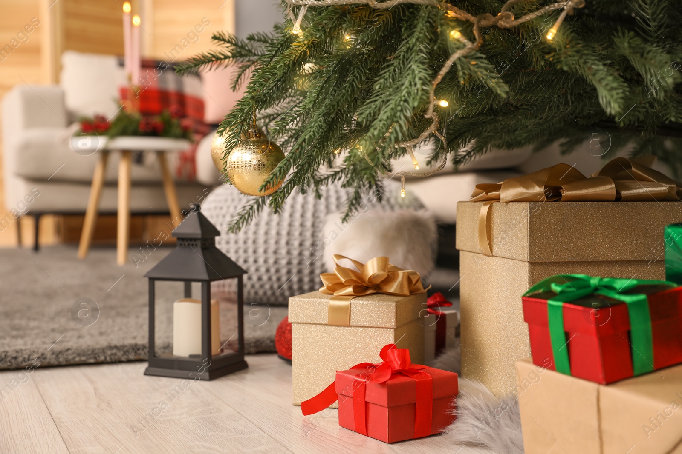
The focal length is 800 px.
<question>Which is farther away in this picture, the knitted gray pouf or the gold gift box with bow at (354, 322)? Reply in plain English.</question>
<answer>The more distant is the knitted gray pouf.</answer>
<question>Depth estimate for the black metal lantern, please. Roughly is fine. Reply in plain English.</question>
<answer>Roughly 1282 millimetres from the viewpoint.</answer>
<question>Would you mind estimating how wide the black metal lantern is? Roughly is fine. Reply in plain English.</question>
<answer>Roughly 147 millimetres.</answer>
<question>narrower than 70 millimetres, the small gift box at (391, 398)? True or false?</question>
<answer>false</answer>
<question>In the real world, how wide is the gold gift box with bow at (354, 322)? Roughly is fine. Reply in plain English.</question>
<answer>Just about 145 millimetres.</answer>
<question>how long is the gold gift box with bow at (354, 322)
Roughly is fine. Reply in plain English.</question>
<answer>I'd guess 219 millimetres.</answer>
